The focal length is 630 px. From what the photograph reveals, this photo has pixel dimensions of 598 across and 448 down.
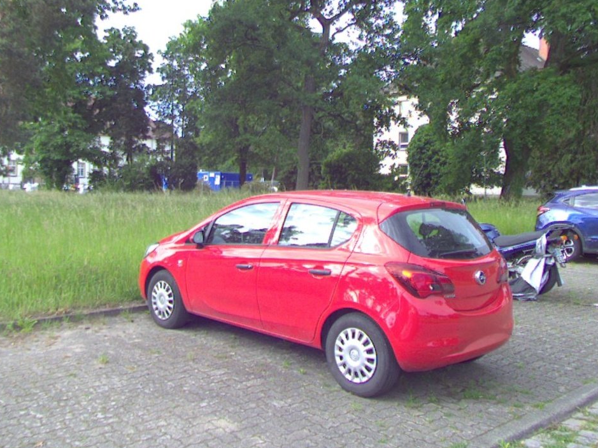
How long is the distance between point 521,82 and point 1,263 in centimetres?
2942

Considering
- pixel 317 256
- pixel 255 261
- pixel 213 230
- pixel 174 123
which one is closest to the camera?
pixel 317 256

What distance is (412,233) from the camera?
4794 mm

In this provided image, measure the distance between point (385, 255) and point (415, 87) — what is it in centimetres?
2299

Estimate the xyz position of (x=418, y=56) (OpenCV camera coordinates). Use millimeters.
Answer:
(5343, -7372, 29337)

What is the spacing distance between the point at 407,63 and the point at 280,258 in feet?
77.0

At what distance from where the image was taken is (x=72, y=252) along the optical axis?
312 inches

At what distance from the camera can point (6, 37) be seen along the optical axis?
1920 cm

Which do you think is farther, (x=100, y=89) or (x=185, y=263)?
(x=100, y=89)

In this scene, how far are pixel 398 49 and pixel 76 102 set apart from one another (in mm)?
31965

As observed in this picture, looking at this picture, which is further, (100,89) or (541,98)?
(100,89)

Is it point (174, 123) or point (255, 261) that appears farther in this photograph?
point (174, 123)

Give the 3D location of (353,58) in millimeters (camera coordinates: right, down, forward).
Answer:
(2392, -7179, 28568)

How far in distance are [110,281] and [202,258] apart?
1797 mm

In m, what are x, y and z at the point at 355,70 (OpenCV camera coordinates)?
(2.28, -6.18, 26.54)

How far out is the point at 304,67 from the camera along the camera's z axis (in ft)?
83.5

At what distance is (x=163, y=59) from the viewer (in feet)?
167

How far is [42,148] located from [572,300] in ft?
153

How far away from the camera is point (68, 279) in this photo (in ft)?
23.1

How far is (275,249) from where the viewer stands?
5518mm

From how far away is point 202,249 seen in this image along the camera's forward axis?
243 inches

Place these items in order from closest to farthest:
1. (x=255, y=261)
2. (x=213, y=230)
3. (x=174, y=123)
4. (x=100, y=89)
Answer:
1. (x=255, y=261)
2. (x=213, y=230)
3. (x=100, y=89)
4. (x=174, y=123)

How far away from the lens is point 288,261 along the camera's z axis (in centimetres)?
539
